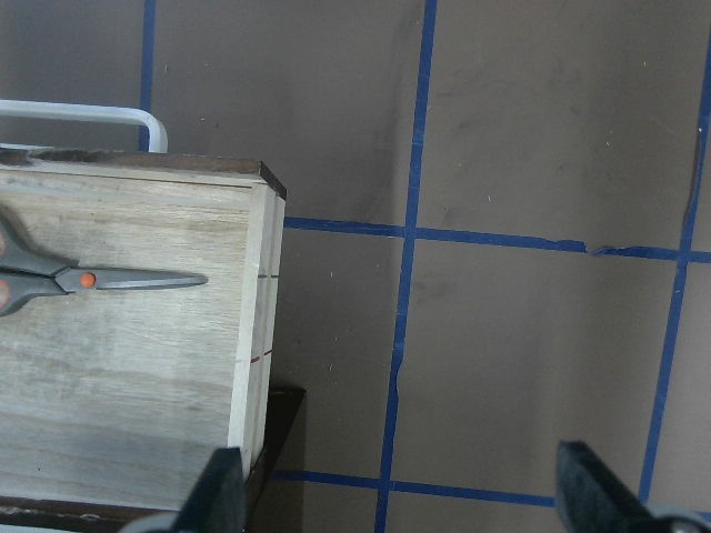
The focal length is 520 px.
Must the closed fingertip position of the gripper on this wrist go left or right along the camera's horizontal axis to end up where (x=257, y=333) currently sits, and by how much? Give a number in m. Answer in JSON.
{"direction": "left", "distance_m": 0.074}

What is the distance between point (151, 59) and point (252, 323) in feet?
0.937

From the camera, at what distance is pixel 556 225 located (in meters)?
0.449

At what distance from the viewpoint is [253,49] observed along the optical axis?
0.446 metres

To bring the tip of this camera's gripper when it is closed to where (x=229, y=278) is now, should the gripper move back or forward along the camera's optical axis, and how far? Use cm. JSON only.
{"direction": "forward", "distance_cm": 19.9}

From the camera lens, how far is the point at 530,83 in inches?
17.18

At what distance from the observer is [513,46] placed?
17.06 inches

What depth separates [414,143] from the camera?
448 millimetres

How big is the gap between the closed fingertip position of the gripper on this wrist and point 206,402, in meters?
0.231

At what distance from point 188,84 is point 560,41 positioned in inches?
12.63

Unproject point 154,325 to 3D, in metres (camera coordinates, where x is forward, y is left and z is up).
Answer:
(0.361, 0.141, -0.040)

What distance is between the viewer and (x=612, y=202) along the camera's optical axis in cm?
44.4

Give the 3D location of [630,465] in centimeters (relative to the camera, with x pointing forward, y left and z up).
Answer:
(47.0, -25.0, -18.0)

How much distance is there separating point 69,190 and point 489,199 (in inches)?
12.74

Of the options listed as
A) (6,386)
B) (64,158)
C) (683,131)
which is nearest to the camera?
(64,158)

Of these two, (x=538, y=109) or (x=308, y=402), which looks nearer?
(x=538, y=109)

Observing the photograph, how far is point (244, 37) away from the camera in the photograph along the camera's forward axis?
0.446 metres

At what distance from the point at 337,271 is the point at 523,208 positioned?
0.567ft

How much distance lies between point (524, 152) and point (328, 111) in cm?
17.3

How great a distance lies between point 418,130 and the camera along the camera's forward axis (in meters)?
0.446

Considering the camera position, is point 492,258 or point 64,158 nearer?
point 64,158

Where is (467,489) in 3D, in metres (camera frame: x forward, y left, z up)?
(0.482, -0.103, -0.206)

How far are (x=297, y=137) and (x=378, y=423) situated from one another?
27.1 cm

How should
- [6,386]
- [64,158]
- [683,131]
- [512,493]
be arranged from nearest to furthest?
[64,158] < [6,386] < [683,131] < [512,493]

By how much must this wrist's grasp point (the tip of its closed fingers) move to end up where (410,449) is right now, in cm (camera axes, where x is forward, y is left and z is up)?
(32.0, -3.8, -11.0)

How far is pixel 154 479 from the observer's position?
1.173 feet

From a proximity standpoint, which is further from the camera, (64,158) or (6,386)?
(6,386)
